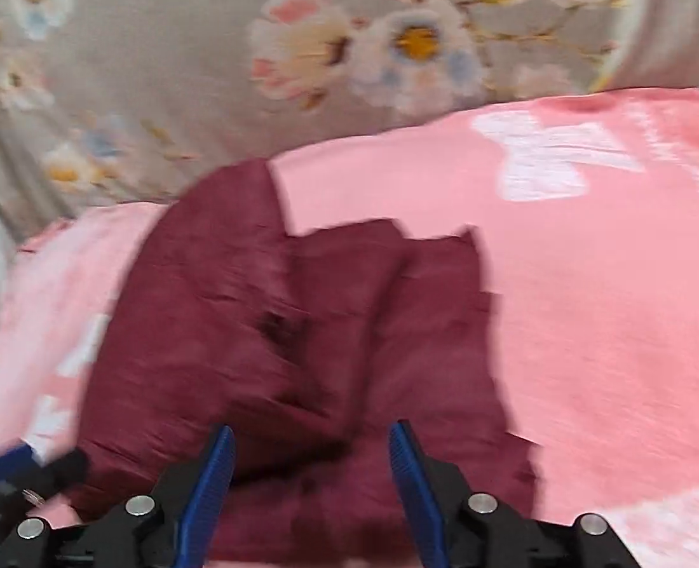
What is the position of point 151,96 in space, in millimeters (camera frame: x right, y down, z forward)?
(-327, -333, 557)

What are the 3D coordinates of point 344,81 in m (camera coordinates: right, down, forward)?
(-0.002, -0.322, 0.563)

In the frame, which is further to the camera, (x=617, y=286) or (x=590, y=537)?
(x=617, y=286)

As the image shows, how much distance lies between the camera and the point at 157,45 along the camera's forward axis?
482 millimetres

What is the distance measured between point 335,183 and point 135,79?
0.40 metres

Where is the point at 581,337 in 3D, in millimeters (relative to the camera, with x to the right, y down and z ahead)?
(167, 33, 243)

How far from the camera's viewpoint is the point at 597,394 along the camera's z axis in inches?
8.05

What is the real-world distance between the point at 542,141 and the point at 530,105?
0.12m

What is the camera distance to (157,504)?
6.5 cm

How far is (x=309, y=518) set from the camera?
17.5 centimetres

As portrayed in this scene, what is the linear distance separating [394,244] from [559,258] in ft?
0.53

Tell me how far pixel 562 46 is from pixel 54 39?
2.773ft

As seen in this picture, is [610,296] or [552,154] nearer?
[610,296]

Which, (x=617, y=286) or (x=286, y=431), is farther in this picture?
(x=617, y=286)

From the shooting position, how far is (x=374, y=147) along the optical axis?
57.2 centimetres

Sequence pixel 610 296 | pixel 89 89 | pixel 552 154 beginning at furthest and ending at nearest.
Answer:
pixel 89 89, pixel 552 154, pixel 610 296

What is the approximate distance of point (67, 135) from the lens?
0.59m

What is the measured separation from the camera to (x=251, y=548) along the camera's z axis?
0.17 metres

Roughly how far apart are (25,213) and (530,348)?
95.6 cm

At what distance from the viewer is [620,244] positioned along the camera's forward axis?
300 mm

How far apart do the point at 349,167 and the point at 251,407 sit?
1.463 feet

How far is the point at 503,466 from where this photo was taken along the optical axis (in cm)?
16.0

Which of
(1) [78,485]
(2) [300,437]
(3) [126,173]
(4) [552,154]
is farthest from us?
(3) [126,173]
